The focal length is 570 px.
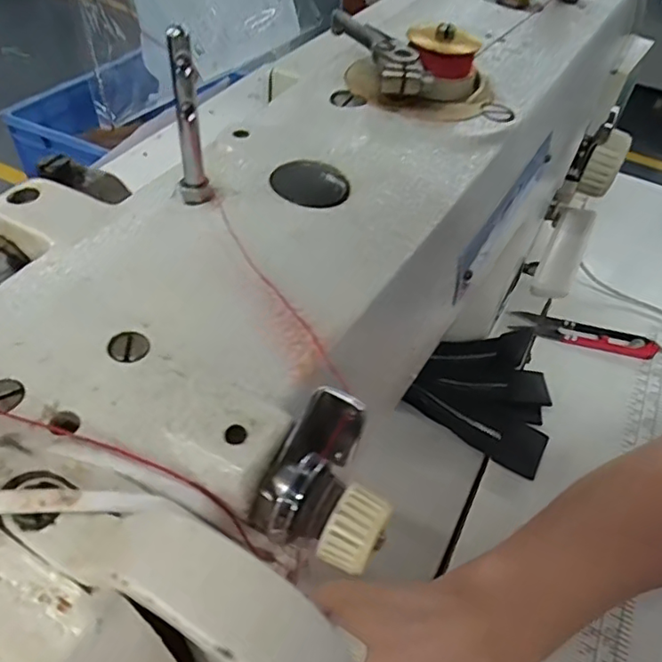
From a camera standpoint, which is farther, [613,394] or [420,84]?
[613,394]

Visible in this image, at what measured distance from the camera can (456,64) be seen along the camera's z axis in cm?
18.3

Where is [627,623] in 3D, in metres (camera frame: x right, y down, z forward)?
(0.152, 0.150, 0.291)

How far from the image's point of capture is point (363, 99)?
187 mm

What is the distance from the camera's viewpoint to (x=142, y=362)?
10.4 centimetres

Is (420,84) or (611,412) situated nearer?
(420,84)

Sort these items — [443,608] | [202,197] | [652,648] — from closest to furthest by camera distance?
[202,197]
[443,608]
[652,648]

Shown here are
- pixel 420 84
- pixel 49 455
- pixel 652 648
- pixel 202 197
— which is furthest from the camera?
pixel 652 648

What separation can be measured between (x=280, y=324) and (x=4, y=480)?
0.184ft

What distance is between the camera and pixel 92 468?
0.289 feet

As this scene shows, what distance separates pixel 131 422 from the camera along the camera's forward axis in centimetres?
9.6

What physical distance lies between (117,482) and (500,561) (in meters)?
0.225

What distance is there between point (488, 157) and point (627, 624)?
25.6 centimetres

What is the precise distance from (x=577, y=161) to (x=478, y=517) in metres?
0.229

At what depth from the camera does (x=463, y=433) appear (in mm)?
351

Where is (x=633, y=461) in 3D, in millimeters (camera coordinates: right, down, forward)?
(154, 67, 290)

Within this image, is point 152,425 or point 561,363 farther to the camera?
point 561,363

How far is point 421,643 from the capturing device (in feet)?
0.749

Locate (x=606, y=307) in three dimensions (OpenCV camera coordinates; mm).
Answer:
(221, -19, 458)

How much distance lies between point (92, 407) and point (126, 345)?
1.4cm

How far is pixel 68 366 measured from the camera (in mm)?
101

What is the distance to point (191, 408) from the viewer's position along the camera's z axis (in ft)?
0.326

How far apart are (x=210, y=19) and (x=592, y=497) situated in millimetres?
507
